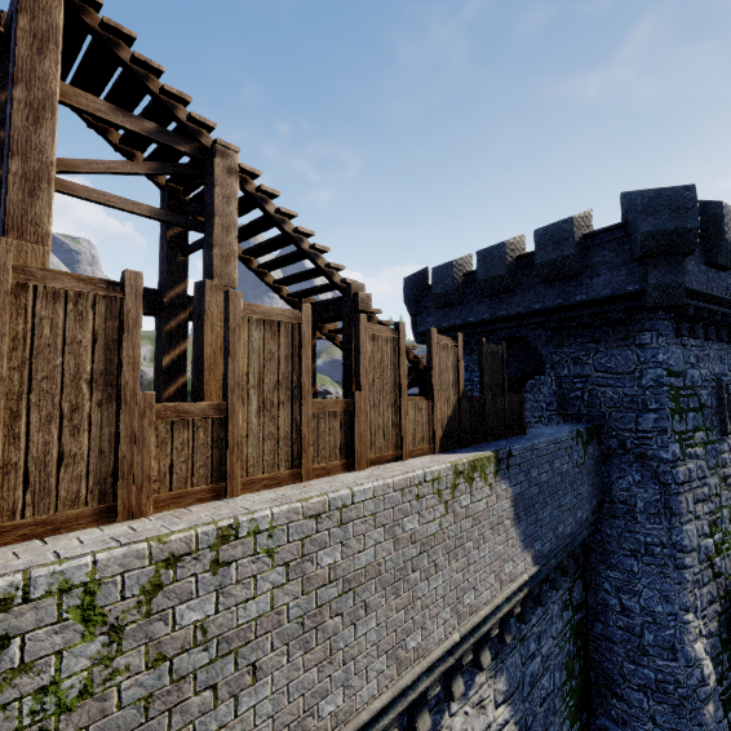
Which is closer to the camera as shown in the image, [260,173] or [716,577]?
[260,173]

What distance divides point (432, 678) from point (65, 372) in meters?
6.07

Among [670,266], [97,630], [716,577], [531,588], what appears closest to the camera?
[97,630]

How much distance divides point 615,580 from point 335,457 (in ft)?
36.7

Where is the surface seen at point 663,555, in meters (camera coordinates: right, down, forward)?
(8.08, 5.17, 11.79)

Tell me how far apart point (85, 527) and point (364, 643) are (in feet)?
10.9

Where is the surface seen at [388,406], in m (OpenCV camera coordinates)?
(0.33, 0.61, 6.40)

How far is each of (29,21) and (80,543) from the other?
4783 millimetres

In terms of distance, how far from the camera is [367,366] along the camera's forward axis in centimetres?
601

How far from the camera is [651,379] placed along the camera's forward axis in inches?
481

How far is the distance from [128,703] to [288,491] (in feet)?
6.95

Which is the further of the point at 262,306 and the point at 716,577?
the point at 716,577

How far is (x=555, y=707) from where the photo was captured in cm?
1055

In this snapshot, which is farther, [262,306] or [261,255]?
[261,255]

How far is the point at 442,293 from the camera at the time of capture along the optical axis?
1787cm

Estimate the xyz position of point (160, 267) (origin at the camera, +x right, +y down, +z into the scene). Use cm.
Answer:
(-312, -149, 609)

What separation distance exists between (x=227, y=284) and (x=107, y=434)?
2422 mm

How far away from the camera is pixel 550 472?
32.1 ft

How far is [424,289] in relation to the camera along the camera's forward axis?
64.5 feet

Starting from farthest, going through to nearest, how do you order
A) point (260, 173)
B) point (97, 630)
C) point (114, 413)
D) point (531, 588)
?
point (531, 588), point (260, 173), point (114, 413), point (97, 630)

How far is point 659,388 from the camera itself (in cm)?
1211

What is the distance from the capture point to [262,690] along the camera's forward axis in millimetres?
3793

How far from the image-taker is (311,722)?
13.8 feet
